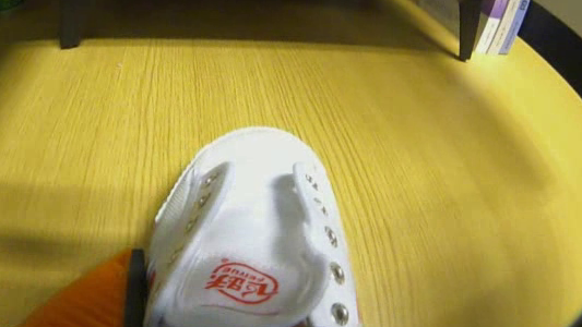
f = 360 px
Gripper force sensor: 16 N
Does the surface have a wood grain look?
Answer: Yes, the surface has a wood grain look.
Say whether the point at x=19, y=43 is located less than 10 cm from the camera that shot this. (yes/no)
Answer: no
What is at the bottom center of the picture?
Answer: It is a white shoe with metal eyelets.
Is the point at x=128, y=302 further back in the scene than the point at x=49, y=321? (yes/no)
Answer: yes
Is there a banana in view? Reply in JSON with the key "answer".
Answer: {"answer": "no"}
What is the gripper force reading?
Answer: The gripper force reading is 16 N.
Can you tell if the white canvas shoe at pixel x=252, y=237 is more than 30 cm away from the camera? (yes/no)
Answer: no
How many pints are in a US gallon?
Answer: There are 8 pints in a US gallon.
